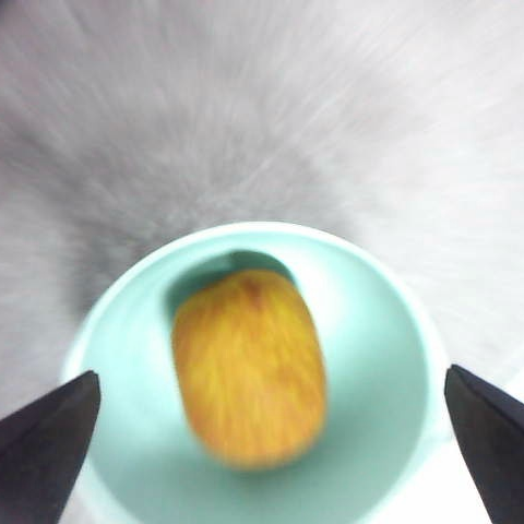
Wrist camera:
(1) To get the mint-green bowl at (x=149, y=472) straight ahead of the gripper, up or down in its camera view?
(1) down
(2) up
Solution: (1)
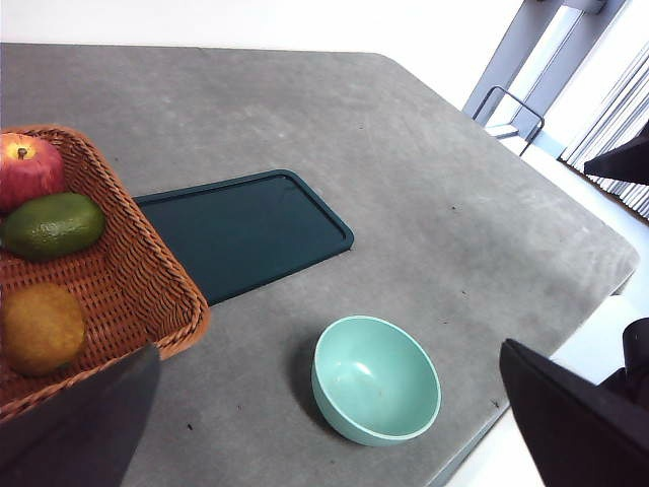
(2) To get the mint-green bowl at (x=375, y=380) straight ahead of the gripper, up or down in its camera view?
(1) down
(2) up
Solution: (1)
